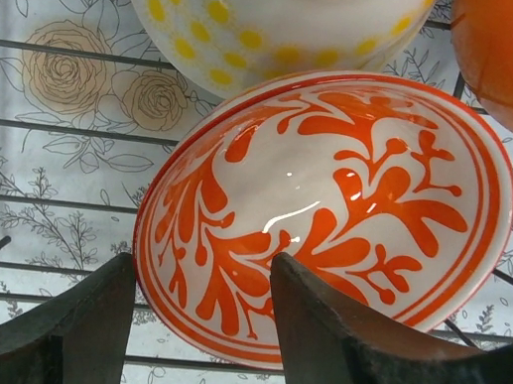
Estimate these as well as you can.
end effector lateral offset to the red-patterned bowl at (341, 169) ... Right: 5 cm
forward reach from the gripper tips to the red-patterned bowl at (341, 169) ... 2 cm
end effector advance needed to reach the cream dotted bowl at (248, 24) ... 4 cm
